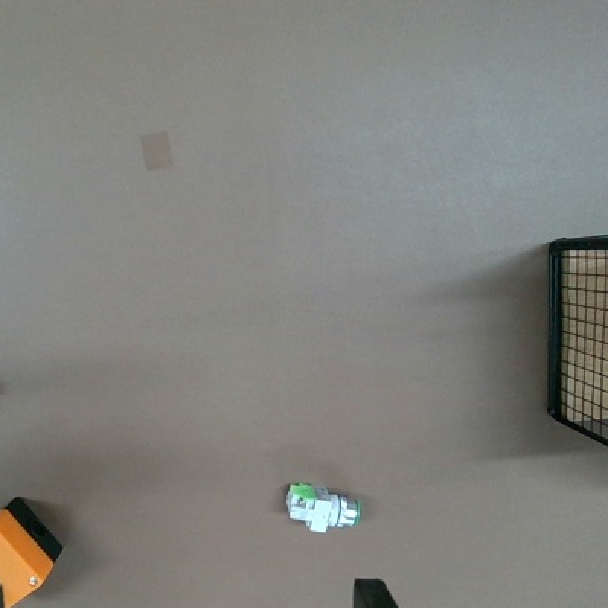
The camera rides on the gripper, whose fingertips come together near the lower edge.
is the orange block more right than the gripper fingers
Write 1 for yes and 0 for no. 0
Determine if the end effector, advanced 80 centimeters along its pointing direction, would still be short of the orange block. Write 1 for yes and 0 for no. 0
